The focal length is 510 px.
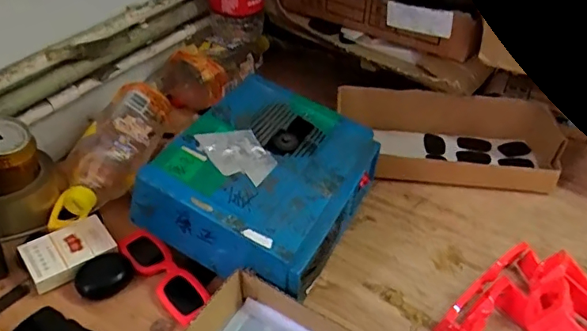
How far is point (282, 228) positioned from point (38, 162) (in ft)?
1.12

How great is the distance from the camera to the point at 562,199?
0.70 meters

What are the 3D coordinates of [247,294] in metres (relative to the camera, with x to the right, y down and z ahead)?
(-0.046, 0.129, 0.516)

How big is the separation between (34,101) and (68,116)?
0.209 ft

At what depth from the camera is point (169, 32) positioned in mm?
817

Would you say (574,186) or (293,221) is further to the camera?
(574,186)

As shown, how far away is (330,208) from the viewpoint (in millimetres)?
533

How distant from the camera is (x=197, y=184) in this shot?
20.43 inches

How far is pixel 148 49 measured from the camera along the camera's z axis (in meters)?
0.80

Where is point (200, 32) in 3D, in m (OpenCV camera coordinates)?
(-0.159, -0.227, 0.876)

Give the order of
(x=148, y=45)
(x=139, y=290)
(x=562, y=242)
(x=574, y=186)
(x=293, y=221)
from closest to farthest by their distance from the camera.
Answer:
(x=293, y=221) → (x=139, y=290) → (x=562, y=242) → (x=574, y=186) → (x=148, y=45)

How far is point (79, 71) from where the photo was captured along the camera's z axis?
0.69 m

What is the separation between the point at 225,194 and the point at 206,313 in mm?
118

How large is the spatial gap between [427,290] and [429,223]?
0.355ft

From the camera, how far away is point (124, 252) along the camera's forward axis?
23.10 inches

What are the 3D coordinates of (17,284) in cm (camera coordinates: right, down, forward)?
(-30.1, 13.0, 55.9)

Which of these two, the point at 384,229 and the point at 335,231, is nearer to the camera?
the point at 335,231

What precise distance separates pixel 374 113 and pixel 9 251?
51.8 centimetres

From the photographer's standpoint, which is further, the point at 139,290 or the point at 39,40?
the point at 39,40

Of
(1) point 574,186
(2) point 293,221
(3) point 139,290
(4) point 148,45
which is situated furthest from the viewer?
(4) point 148,45

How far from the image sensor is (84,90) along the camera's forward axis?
717 millimetres

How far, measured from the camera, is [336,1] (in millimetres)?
844

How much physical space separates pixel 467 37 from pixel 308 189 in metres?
0.39
